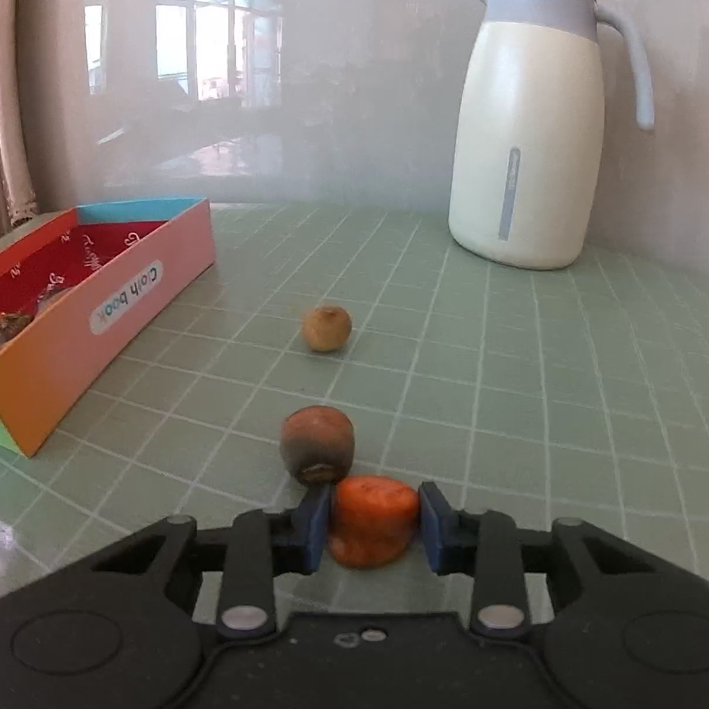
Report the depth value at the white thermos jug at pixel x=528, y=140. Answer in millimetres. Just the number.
278
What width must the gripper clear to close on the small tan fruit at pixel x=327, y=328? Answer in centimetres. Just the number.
2.8
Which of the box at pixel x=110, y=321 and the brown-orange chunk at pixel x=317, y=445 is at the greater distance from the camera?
box
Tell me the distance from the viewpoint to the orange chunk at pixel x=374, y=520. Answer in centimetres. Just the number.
12.4
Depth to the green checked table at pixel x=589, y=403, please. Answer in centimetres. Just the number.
22.1
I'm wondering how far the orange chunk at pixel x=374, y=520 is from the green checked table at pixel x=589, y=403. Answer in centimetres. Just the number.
15.6
